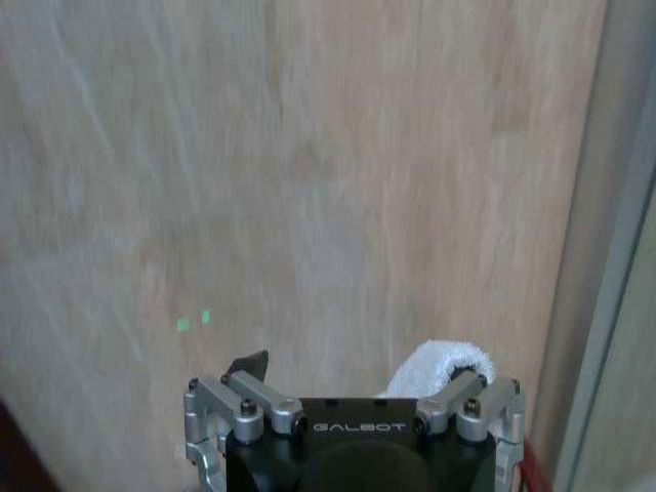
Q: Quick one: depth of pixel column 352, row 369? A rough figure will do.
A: 0.29 m
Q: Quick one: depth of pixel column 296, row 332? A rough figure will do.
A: 0.27 m
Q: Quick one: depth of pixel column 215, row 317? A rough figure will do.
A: 0.25 m
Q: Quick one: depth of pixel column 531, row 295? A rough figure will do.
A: 0.29 m
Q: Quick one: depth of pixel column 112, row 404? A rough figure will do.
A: 0.26 m
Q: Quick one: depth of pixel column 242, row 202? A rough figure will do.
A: 0.22 m
